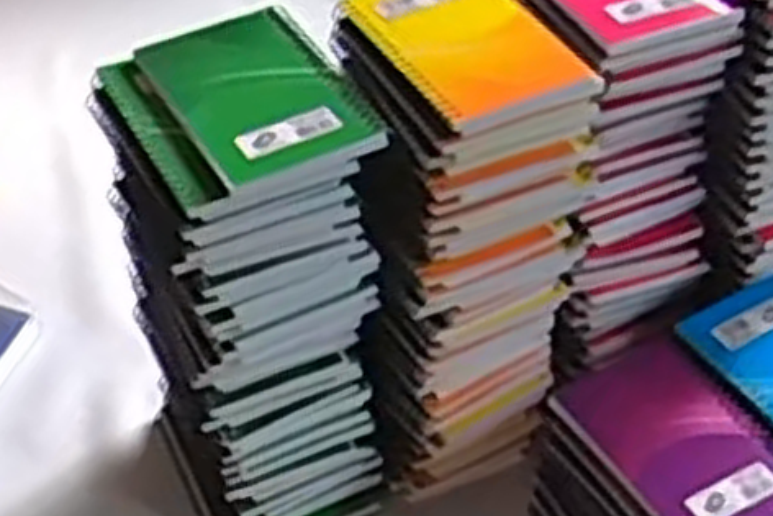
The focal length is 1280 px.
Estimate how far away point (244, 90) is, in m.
0.63
